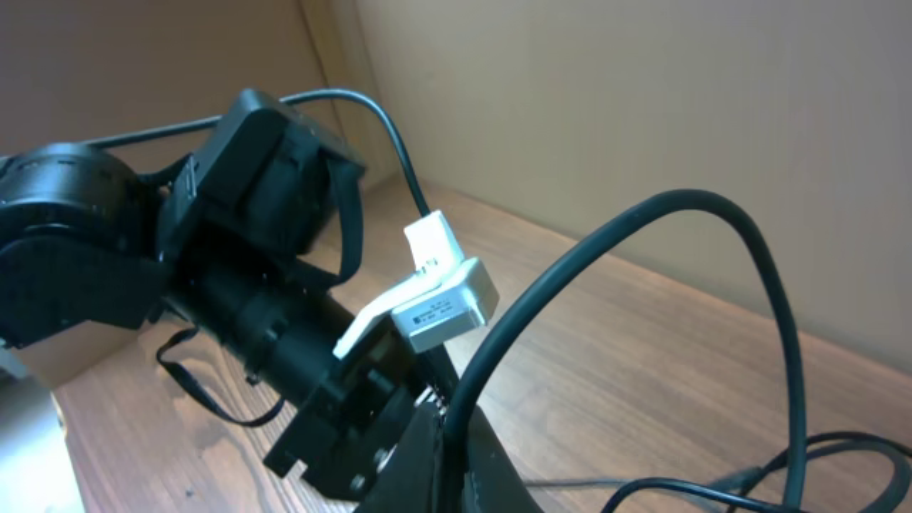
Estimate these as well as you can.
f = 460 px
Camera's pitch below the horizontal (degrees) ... 40°
